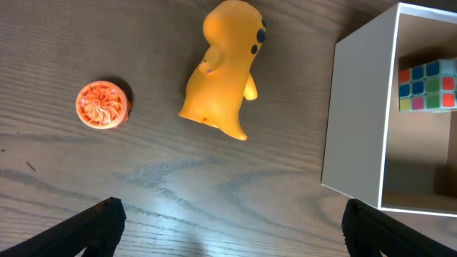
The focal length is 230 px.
Question: Shove the colour cube near <427, 90> toward the yellow toy: does it go left or right in this picture?
Answer: Left

Question: If a line-scan sensor read this frame column by column starting from the left edge, which would it capture first, the colour cube near <427, 90> or the yellow toy?
Answer: The yellow toy

